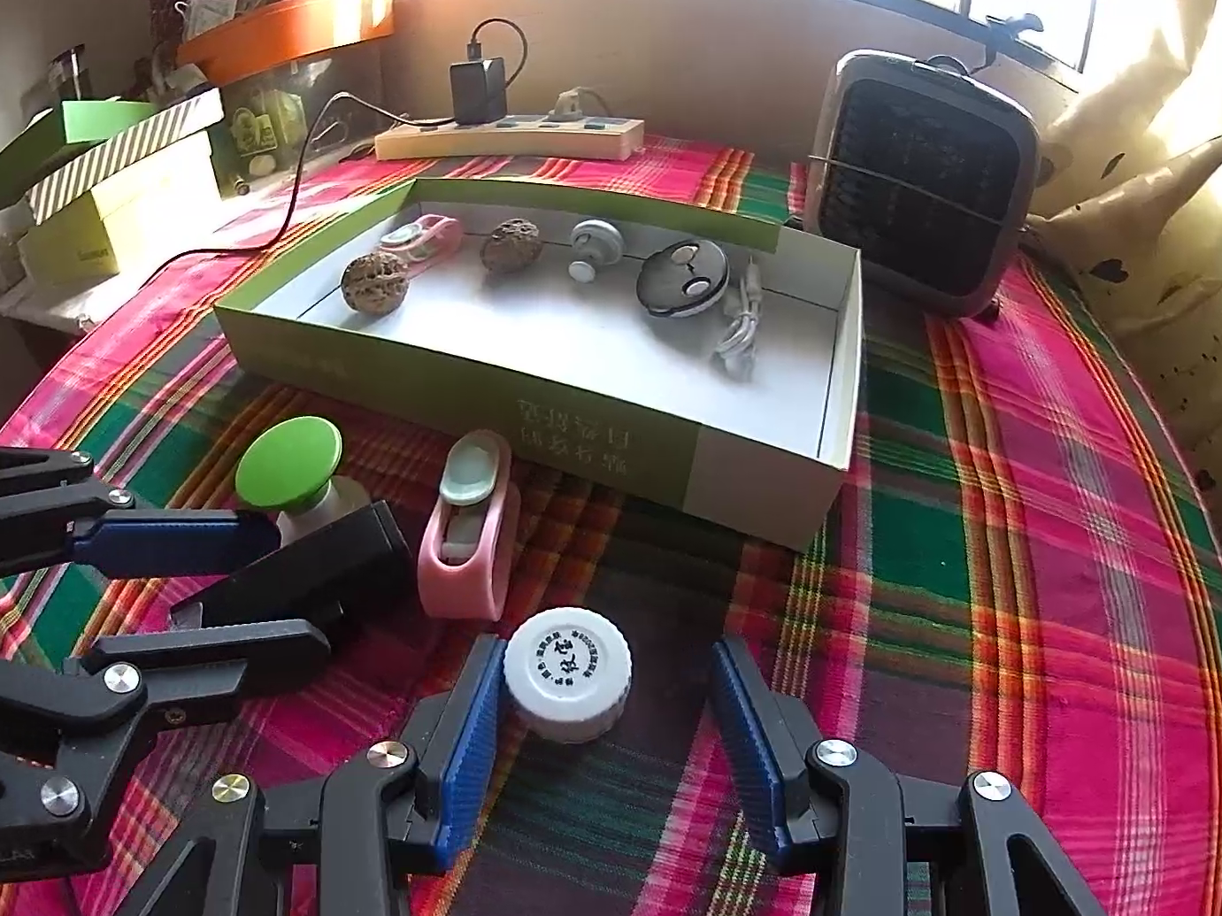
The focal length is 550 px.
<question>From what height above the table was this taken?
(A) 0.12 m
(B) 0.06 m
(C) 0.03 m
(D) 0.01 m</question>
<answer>A</answer>
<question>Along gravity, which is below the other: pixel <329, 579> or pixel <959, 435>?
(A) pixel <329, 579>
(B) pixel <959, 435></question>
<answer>B</answer>
